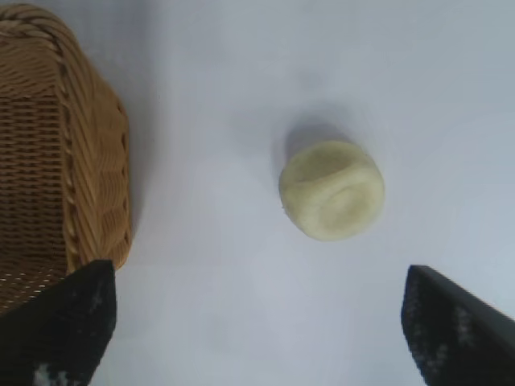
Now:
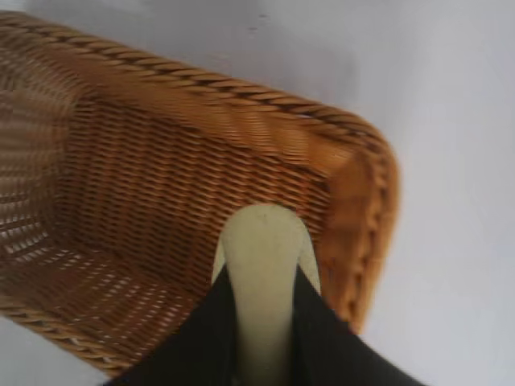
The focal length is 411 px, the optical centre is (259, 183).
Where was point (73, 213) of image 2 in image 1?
out of view
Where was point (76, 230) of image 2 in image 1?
out of view
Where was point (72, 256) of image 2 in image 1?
out of view
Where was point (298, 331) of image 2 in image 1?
on the gripper
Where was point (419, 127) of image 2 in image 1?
[175, 21]
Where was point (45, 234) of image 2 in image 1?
out of view
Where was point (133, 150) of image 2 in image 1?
out of view
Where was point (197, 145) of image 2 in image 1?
out of view
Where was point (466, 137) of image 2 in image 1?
[216, 14]
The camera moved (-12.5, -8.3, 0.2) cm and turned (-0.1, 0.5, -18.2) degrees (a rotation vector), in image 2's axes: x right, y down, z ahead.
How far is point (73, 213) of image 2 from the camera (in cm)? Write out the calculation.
Same point in image 1: out of view, so can't triangulate
Depth ≈ 34.2 cm
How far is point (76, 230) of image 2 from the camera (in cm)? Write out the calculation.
Same point in image 1: out of view, so can't triangulate
Depth ≈ 34.2 cm
